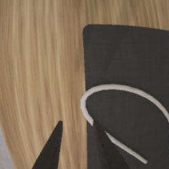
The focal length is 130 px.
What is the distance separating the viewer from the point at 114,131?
17.2 centimetres

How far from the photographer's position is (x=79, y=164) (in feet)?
0.582

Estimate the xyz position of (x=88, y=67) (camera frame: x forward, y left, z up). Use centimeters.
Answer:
(15.3, -0.5, 2.1)

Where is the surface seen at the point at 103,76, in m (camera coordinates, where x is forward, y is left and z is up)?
(0.157, -0.024, 0.010)

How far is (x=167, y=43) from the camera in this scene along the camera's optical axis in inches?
6.28

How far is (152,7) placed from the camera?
149mm

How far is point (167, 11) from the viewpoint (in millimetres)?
152

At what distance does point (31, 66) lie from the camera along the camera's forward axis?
146mm

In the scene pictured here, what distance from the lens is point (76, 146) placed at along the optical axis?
0.559ft

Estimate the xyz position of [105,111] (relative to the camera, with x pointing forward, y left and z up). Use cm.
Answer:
(16.5, -2.8, -3.5)

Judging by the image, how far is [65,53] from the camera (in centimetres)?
14.8

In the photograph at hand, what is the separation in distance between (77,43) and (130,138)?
158 millimetres

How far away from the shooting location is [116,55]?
0.154 m
